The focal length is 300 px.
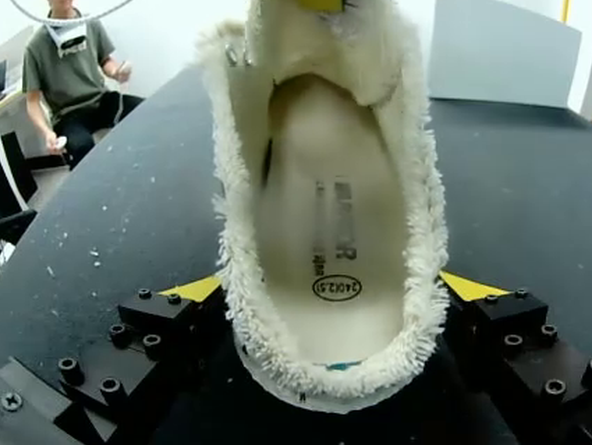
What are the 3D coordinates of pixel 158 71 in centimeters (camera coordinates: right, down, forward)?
(-82.1, -80.8, 139.0)

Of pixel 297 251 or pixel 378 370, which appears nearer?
pixel 378 370

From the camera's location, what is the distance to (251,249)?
88 millimetres

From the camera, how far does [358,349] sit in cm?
8.4

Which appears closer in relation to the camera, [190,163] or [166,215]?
[166,215]

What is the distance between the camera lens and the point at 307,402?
74 millimetres

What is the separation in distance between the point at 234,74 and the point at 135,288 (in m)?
0.112

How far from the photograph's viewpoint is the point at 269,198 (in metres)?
0.140

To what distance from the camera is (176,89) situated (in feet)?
1.222

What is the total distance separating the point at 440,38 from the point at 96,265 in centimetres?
37.7

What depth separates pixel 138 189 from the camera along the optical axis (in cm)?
19.4

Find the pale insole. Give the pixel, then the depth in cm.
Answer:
[328,219], 13.0 cm

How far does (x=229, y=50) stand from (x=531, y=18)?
15.37 inches

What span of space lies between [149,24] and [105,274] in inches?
65.24

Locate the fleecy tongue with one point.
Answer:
[308,24]

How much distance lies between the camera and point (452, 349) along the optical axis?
0.088 m

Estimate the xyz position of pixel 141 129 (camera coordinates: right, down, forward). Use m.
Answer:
(-0.170, -0.092, 0.276)

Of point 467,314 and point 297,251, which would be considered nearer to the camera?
point 467,314

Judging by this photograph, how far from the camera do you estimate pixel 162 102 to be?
337 mm
